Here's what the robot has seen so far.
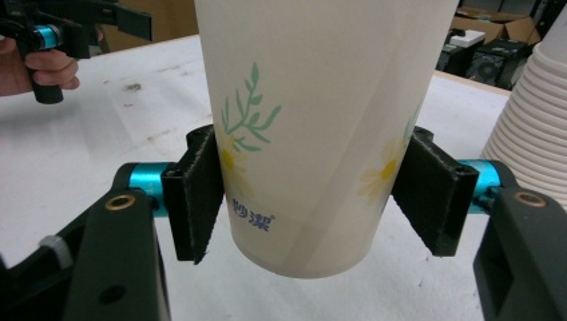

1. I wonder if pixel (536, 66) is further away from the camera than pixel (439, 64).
no
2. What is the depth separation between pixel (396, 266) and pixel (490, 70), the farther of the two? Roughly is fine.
Pixel (490, 70) sits 124 cm further back.
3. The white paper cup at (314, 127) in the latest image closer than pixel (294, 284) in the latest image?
yes
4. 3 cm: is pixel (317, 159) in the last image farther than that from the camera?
yes
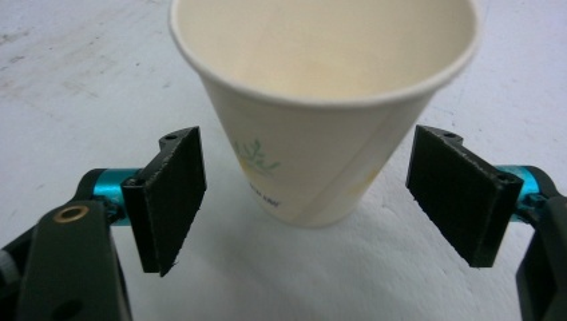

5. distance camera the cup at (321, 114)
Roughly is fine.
Looks like 5 cm.
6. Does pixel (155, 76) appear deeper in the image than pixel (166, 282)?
yes
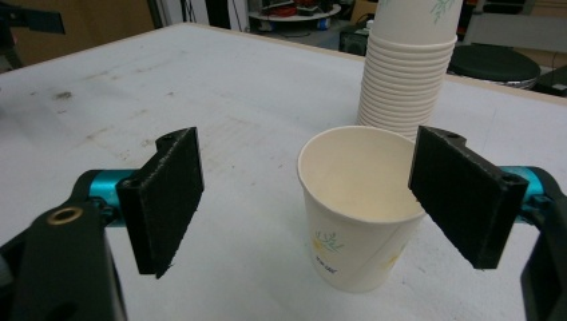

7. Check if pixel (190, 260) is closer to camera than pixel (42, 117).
yes
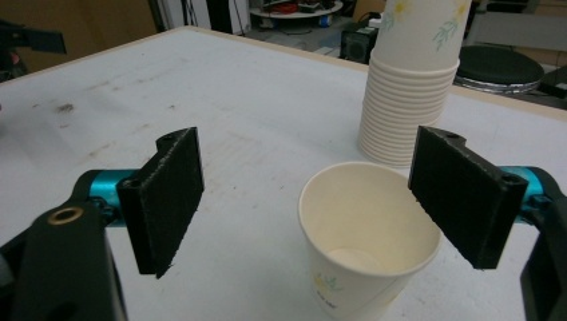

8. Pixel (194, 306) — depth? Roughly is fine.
Roughly 19 cm from the viewpoint.
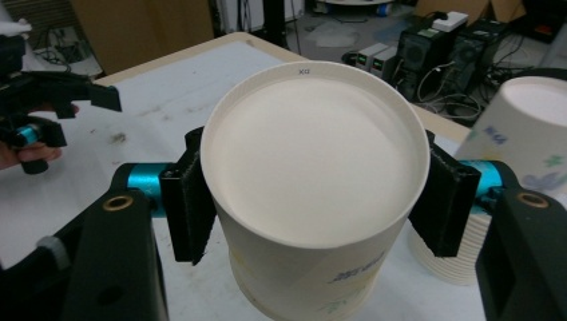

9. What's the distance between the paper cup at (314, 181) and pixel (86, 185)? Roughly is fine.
Approximately 38 cm.
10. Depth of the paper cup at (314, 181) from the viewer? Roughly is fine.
8 cm, roughly.
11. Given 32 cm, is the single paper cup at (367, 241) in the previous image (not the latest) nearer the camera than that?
yes
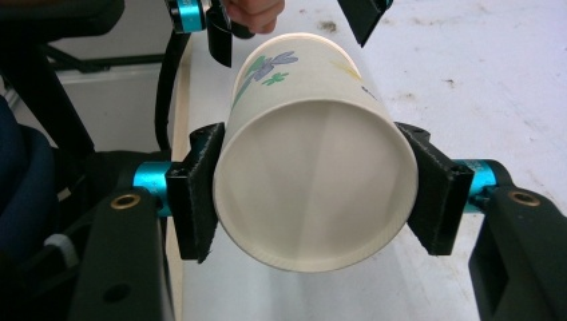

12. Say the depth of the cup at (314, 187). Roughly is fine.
8 cm, roughly.
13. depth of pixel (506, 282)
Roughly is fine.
7 cm, roughly.
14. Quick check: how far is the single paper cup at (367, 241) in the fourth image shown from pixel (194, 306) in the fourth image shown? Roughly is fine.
I'd say 13 cm.
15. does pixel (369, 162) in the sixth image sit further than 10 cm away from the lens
no
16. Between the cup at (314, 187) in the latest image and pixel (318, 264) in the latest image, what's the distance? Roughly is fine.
Around 3 cm, point to point.
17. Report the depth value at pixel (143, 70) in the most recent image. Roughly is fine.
About 128 cm.
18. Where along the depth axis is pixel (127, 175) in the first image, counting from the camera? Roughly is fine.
8 cm, roughly.
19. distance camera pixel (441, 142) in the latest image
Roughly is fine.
I'd estimate 24 cm.
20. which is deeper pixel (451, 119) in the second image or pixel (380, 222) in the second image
Pixel (451, 119) in the second image lies farther out.
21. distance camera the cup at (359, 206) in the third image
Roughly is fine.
It's 20 cm away.
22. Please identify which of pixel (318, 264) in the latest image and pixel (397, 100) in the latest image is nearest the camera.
It's pixel (318, 264) in the latest image.
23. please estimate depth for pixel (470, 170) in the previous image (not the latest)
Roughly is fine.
Pixel (470, 170) in the previous image (not the latest) sits about 8 cm away.
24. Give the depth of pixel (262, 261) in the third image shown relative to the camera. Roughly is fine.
That's 20 cm.
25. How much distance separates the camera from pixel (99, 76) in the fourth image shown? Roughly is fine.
49 cm from the camera.
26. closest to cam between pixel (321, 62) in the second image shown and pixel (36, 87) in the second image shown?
The closer one is pixel (321, 62) in the second image shown.
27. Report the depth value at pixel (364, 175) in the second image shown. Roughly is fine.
Around 8 cm.
